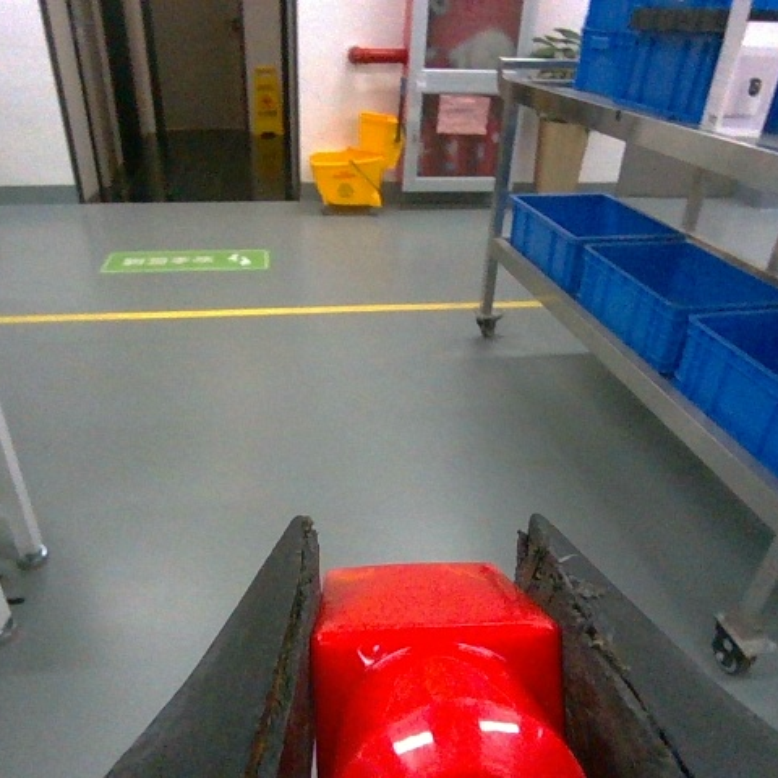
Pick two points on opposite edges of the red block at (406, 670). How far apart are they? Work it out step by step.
True size ≈ 3.1 cm
Edges: (313, 670), (561, 670)
Size in the image = 561 − 313 = 248 px
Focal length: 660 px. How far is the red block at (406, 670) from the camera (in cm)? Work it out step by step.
Distance from the camera = focal length × true size ÷ size in the image = 660 × 3.1 ÷ 248 = 8.2 cm
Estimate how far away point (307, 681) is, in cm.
10.4
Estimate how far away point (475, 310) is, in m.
2.687
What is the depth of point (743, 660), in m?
1.201
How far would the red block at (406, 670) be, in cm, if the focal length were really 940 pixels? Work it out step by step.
Distance from the camera = focal length × true size ÷ size in the image = 940 × 3.1 ÷ 248 = 11.8 cm
